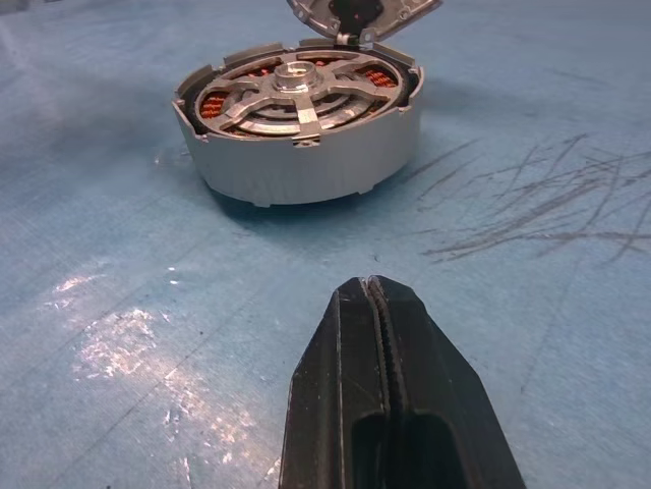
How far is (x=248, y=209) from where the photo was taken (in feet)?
0.513

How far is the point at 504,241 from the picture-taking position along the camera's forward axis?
13.3 centimetres

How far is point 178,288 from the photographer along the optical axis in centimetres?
13.0

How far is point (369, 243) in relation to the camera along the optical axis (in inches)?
5.42

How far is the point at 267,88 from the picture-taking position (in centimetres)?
15.5

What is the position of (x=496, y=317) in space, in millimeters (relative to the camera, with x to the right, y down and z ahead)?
(50, 21, 113)

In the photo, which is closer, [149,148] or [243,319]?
[243,319]

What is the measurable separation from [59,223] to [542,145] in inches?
7.99

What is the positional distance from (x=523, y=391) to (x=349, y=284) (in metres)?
0.051

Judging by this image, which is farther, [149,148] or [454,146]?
[149,148]

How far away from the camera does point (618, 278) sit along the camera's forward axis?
11.8 cm

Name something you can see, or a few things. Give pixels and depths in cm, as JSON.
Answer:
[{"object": "housing", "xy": [296, 153], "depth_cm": 12.5}, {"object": "spoked rotor", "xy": [300, 90], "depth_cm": 15.1}]

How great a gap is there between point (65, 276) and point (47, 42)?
0.315 metres

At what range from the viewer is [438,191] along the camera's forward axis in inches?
6.08

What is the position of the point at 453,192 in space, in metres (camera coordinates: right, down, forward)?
(0.051, -0.020, 0.154)

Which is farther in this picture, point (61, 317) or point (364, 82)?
point (364, 82)

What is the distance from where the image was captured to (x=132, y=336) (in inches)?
4.64

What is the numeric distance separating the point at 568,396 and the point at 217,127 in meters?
0.131
